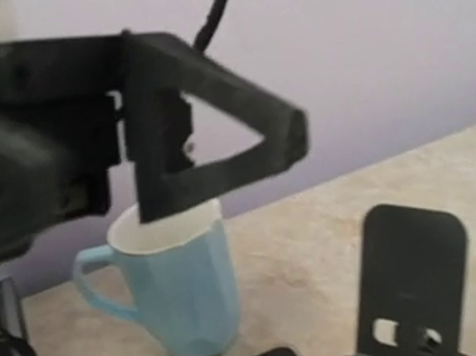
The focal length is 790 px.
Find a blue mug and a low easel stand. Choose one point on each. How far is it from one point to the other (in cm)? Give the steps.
Blue mug: at (168, 286), depth ≈ 54.3 cm
Low easel stand: at (414, 316), depth ≈ 45.1 cm
Gap across the image ≈ 14.7 cm
Depth gap = 54.3 - 45.1 = 9.2 cm
Straight-line distance = √(gap across the image² + depth gap²) = √(14.7² + 9.2²) = 17.3 cm
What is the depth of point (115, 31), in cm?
70.2
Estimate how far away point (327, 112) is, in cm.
80.2
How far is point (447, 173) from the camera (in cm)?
74.0
